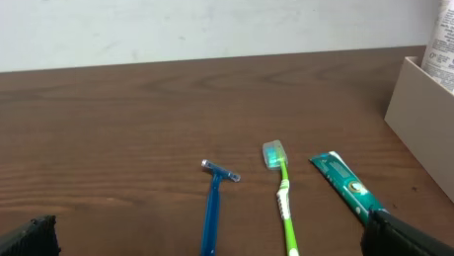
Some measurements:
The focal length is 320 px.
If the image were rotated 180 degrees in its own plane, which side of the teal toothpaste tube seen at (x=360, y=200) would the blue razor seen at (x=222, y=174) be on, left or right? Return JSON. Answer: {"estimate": "right"}
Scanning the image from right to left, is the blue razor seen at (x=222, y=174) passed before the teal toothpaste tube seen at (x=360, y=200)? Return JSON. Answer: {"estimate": "no"}
